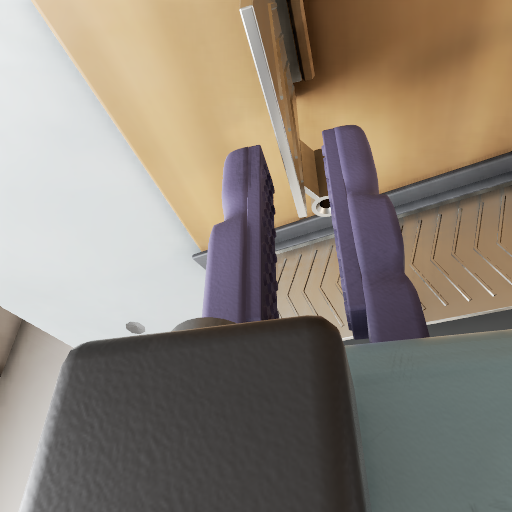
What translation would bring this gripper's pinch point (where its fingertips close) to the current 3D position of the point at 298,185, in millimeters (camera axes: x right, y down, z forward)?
(9, 6, 3)

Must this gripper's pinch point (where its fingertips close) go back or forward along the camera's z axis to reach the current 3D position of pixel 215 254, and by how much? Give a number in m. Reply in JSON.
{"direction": "back", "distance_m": 0.025}

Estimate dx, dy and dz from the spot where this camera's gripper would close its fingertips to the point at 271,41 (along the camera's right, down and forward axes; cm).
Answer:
(0.0, -2.9, -1.3)

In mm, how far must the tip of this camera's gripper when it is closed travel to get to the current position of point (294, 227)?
127

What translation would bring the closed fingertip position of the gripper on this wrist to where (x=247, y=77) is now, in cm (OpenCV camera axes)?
(-0.8, -4.8, 4.8)

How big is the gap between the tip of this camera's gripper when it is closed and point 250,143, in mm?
82

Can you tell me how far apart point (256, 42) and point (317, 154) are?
0.074 metres

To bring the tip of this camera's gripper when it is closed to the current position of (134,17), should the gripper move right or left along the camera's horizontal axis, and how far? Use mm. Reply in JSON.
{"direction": "left", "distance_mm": 49}

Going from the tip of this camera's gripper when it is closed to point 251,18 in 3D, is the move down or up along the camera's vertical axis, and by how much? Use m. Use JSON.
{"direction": "up", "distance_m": 0.021}

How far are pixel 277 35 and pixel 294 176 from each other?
4.8 cm

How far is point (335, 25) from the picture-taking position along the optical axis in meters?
0.147

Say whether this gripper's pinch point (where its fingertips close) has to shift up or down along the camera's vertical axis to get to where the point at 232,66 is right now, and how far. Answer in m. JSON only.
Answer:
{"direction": "up", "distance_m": 0.051}

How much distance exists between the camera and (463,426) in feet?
0.155

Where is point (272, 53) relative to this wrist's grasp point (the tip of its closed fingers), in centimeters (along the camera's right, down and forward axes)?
(0.0, -2.5, -1.5)

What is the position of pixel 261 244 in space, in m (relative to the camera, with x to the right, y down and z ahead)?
(0.001, -0.003, 0.090)

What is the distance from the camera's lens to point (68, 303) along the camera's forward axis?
14.07 inches

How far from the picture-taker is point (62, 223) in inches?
10.34

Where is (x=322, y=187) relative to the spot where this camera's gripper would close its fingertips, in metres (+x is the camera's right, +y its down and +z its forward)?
(0.021, 0.002, 0.027)

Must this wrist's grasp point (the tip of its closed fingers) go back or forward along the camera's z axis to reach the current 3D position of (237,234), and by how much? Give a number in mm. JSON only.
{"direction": "back", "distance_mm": 24}

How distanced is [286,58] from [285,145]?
6.3 cm
